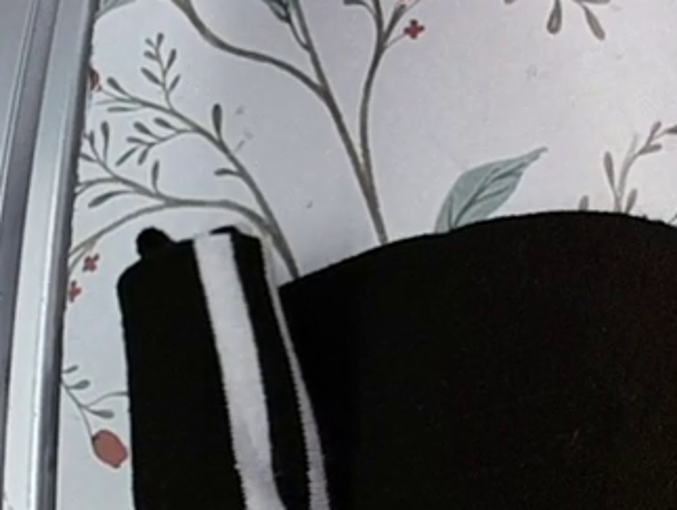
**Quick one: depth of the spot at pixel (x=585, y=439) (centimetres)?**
It's about 9.4 centimetres away.

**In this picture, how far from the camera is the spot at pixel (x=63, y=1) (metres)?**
Looks like 0.173 metres.

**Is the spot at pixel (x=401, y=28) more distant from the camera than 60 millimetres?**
Yes.

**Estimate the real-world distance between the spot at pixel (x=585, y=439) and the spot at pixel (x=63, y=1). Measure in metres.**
I get 0.163 metres.

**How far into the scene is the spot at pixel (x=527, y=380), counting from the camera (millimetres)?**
I'd estimate 99 millimetres.

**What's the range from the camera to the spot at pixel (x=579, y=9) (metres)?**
0.126 metres from the camera.

